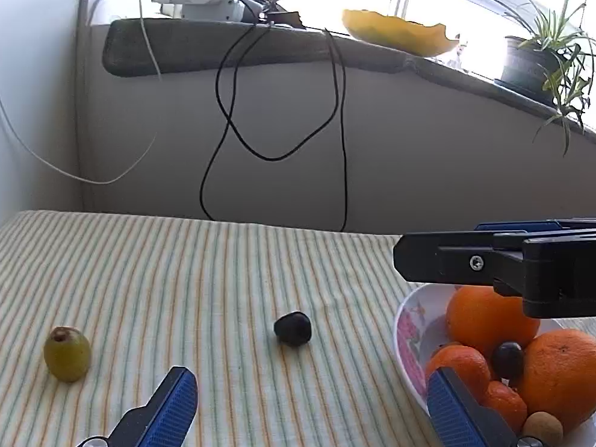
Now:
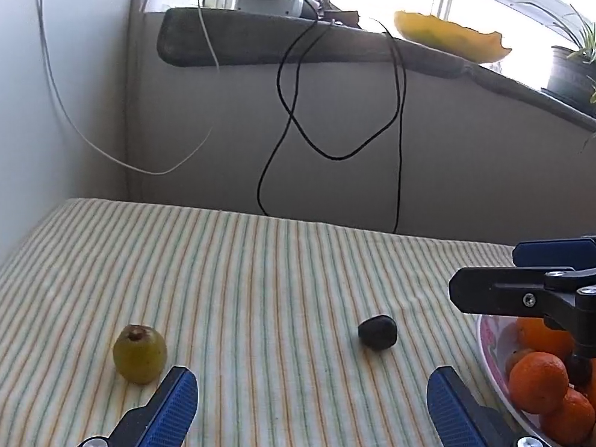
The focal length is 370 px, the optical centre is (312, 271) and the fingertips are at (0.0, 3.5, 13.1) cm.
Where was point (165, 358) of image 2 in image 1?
[90, 357]
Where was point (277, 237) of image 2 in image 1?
[206, 239]
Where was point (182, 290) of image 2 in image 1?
[111, 293]
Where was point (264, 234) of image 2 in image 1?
[194, 237]
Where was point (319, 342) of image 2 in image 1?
[235, 340]
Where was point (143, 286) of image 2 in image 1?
[78, 291]
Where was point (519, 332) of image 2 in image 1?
[447, 325]
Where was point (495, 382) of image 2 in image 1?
[408, 378]
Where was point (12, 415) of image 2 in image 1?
out of view
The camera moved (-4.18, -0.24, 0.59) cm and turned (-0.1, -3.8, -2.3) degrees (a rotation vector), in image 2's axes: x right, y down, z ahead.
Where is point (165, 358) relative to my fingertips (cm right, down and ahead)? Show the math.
In image 1: (90, 357)
Lens distortion: too large to triangulate
Depth: about 19.6 cm
Right of the camera: about -8.4 cm
Down from the camera: about 5.0 cm
Offset = (right, down, depth) - fingertips = (-8.4, 5.0, 19.6) - (0.0, 3.5, 13.1) = (-8.4, 1.5, 6.5) cm
Is that point where the fingertips would close? no
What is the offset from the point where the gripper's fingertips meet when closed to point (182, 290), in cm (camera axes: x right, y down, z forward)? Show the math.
In image 1: (111, 293)
Lens distortion: too large to triangulate
Depth: about 25.3 cm
Right of the camera: about -9.3 cm
Down from the camera: about 1.3 cm
Offset = (right, down, depth) - fingertips = (-9.3, 1.3, 25.3) - (0.0, 3.5, 13.1) = (-9.3, -2.2, 12.2) cm
Is that point where the fingertips would close? no
